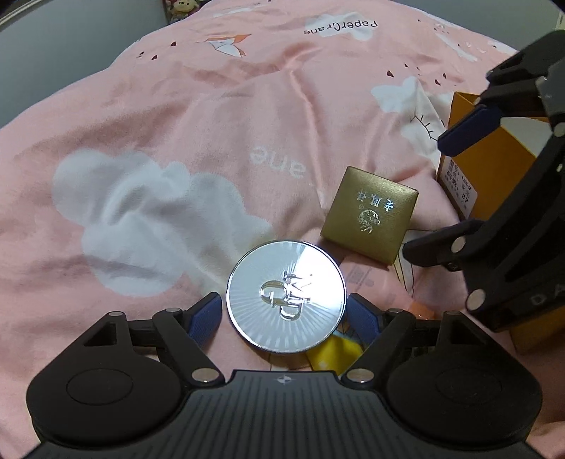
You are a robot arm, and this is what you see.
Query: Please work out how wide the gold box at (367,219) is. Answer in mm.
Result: 58 millimeters.
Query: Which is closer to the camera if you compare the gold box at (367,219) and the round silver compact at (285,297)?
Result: The round silver compact.
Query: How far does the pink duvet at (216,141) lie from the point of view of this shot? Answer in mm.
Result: 194 millimeters.
